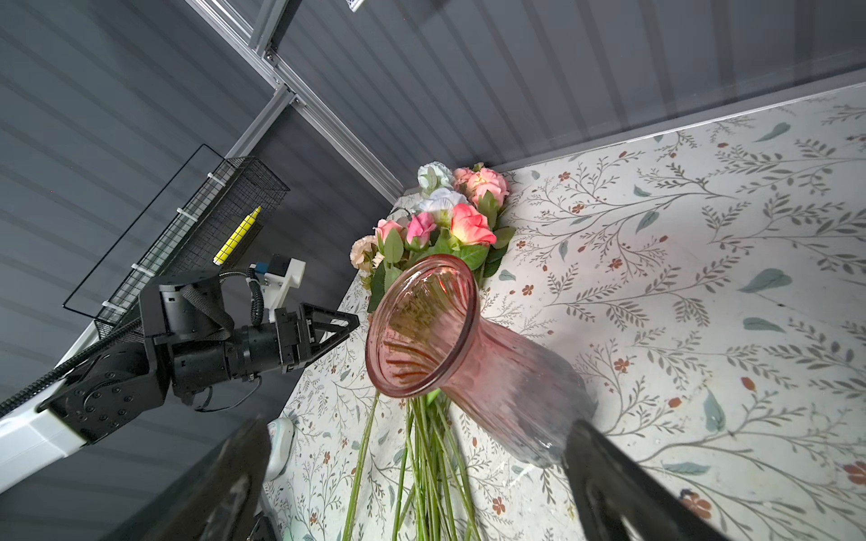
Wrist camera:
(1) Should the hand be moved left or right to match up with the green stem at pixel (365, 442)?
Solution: left
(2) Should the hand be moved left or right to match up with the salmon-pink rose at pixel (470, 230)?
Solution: right
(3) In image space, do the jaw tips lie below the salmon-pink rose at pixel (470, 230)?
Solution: yes
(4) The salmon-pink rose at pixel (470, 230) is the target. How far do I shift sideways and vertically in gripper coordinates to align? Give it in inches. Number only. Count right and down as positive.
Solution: 3.3, 2.9
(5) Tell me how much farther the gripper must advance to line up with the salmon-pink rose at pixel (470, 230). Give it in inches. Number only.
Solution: 14.1
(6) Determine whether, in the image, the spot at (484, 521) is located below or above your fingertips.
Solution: below
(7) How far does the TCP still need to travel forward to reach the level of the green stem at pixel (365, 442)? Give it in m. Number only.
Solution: 0.235
